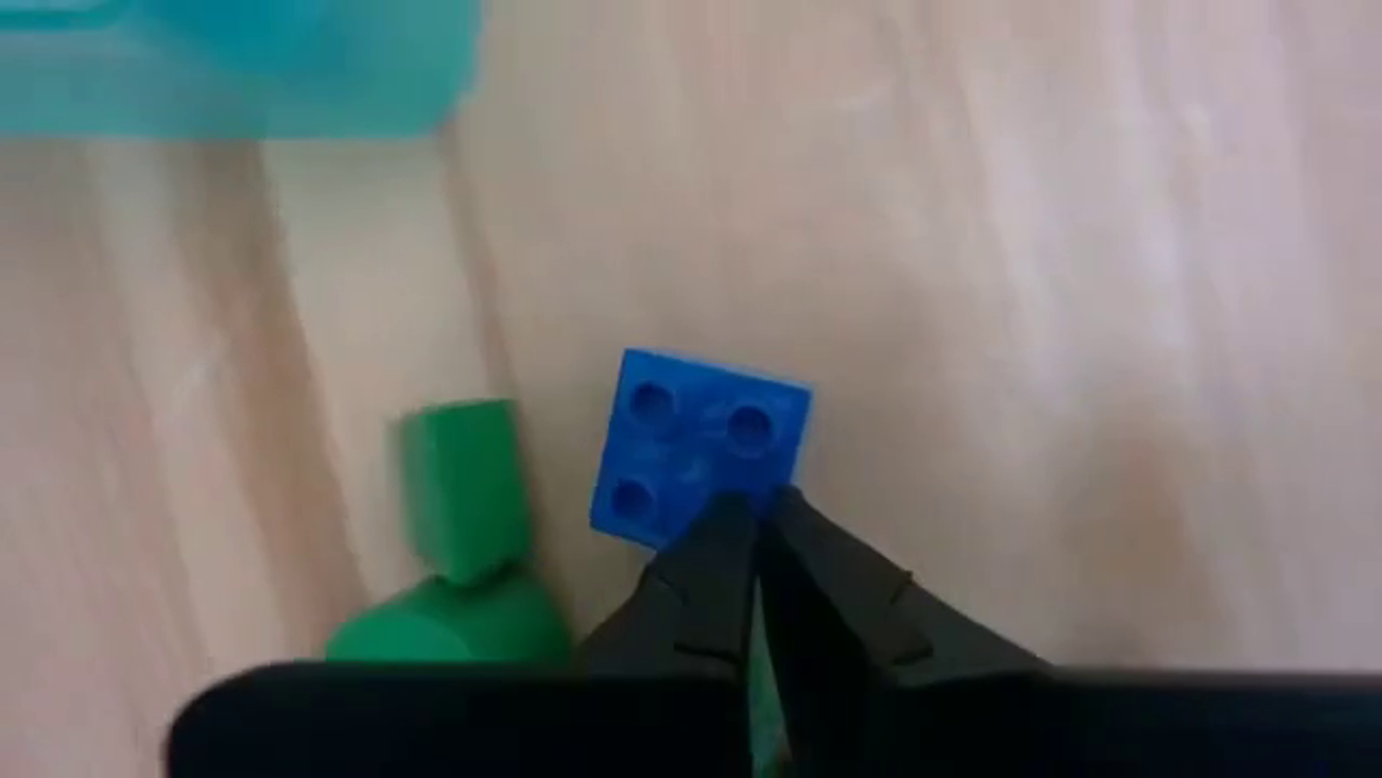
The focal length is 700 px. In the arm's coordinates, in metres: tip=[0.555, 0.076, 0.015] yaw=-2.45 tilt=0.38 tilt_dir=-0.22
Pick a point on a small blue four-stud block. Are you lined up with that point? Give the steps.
Small blue four-stud block: at (696, 441)
Where the gripper would land: (772, 493)
Offset right in the image ~ -0.010 m
Offset up in the image ~ 0.010 m
Image right, in the arm's axes = (cos(yaw), sin(yaw)) = (cos(-2.45), sin(-2.45)) = (-0.770, -0.638)
Image up, in the arm's axes = (-sin(yaw), cos(yaw)) = (0.638, -0.770)
Move = offset right * image right + offset up * image up = -0.010 * (-0.770, -0.638) + 0.010 * (0.638, -0.770) = (0.014, -0.001) m
New position = tip + move = (0.555, 0.076) + (0.014, -0.001) = (0.569, 0.075) m
Length of the move = sqrt(0.014**2 + (-0.001)**2) = 0.014 m
Lined up (within 0.02 m)? 0.014 < 0.02, so yes
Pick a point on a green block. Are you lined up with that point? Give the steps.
Green block: at (458, 508)
Where the gripper would land: (772, 493)
Offset right in the image ~ -0.050 m
Offset up in the image ~ -0.001 m
Image right, in the arm's axes = (cos(yaw), sin(yaw)) = (cos(-2.45), sin(-2.45)) = (-0.770, -0.638)
Image up, in the arm's axes = (-sin(yaw), cos(yaw)) = (0.638, -0.770)
Move = offset right * image right + offset up * image up = -0.050 * (-0.770, -0.638) + (-0.001) * (0.638, -0.770) = (0.038, 0.033) m
New position = tip + move = (0.555, 0.076) + (0.038, 0.033) = (0.593, 0.109) m
Length of the move = sqrt(0.038**2 + 0.033**2) = 0.050 m
Lined up (within 0.02 m)? 0.050 >= 0.02, so no
